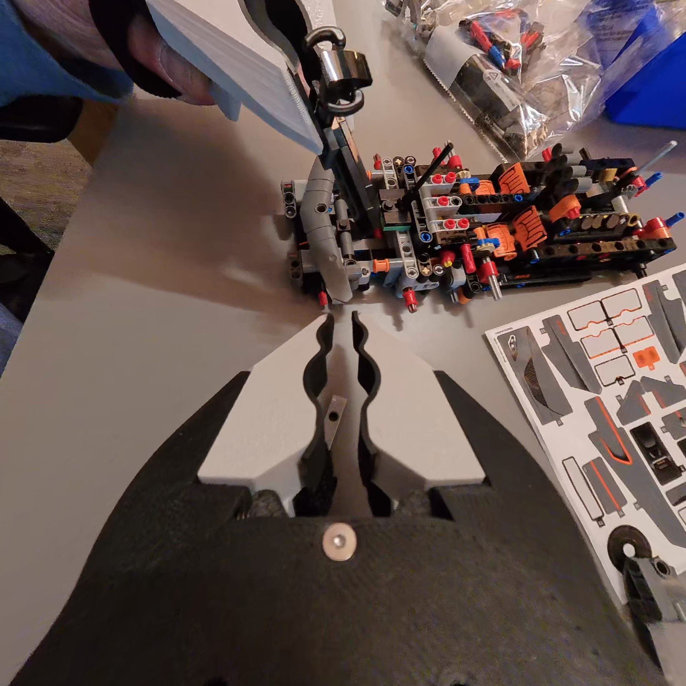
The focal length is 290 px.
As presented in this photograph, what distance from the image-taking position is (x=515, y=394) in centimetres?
17.2

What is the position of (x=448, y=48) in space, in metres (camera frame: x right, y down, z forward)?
(0.085, -0.238, 0.233)

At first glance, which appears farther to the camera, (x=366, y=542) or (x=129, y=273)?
(x=129, y=273)

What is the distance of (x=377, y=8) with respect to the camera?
0.913 feet

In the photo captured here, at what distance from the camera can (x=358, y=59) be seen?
0.294ft

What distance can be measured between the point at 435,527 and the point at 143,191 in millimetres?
248

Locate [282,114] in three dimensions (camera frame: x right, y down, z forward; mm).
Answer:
(-22, -82, 104)

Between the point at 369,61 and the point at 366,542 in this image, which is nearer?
the point at 366,542

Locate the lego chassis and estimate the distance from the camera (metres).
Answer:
(482,222), 0.186 metres

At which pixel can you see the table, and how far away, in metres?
[148, 334], 0.166 metres

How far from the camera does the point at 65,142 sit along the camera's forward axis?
1145 millimetres

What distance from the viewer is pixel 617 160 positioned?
7.93 inches

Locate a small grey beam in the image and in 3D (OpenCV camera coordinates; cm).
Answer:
[334,416], at (-0.5, 4.0, 15.9)

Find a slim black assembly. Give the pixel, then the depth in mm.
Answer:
(349, 167), 109 mm

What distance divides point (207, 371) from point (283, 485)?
0.12m

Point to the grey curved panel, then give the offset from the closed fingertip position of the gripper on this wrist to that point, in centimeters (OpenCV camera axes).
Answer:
[323,222], offset (-1.1, -5.1, 0.5)

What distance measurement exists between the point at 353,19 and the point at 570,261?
0.30m

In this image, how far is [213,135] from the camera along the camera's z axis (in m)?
0.21

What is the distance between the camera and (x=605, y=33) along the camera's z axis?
9.20 inches

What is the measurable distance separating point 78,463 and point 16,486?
0.089ft

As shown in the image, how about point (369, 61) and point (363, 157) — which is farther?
point (369, 61)

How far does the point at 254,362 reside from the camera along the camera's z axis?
0.544 feet
